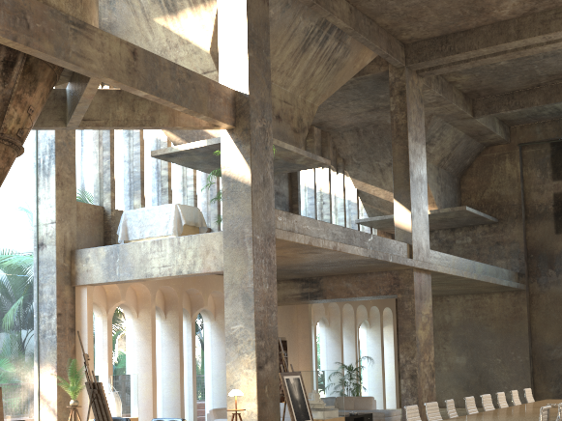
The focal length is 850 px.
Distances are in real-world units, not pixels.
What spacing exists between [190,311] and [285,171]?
4.01 meters

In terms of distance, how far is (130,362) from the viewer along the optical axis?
5515cm

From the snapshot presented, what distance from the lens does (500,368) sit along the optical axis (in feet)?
92.1

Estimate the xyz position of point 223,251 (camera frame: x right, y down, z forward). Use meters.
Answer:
(-0.97, 0.70, 14.41)

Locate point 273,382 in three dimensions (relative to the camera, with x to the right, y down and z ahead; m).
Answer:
(-0.13, 2.91, 14.14)

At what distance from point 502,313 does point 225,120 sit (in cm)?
1698

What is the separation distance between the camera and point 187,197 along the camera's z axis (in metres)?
20.5

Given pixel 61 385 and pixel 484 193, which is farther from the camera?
pixel 484 193

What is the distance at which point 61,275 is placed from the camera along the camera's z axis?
16.5 metres

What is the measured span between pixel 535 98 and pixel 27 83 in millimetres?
17074

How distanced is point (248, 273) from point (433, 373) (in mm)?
8539

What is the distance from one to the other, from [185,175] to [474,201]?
1250 cm

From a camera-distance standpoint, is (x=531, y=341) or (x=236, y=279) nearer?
(x=236, y=279)

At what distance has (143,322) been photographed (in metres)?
18.3

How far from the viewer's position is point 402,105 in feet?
69.4

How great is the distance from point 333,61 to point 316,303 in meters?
7.82

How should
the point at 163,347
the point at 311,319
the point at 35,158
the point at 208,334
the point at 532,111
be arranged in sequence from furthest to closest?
the point at 208,334, the point at 35,158, the point at 532,111, the point at 311,319, the point at 163,347

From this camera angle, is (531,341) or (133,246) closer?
(133,246)

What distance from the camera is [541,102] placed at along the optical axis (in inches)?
981

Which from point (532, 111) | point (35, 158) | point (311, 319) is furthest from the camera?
point (35, 158)

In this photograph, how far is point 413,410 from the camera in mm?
12240

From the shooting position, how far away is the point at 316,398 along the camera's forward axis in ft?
155

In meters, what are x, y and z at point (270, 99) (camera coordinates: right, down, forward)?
(-0.19, -1.91, 15.15)
